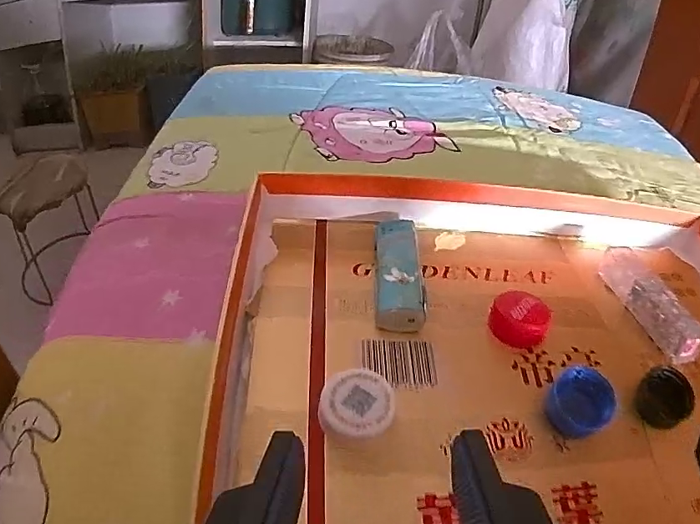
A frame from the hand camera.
(1) Estimate the white cap's real width, not how big it looks in the image. Give it in meters.
Solution: approximately 0.028 m
(2) Say the depth of the teal box at (398,281). Give it in meters.
Solution: approximately 0.242 m
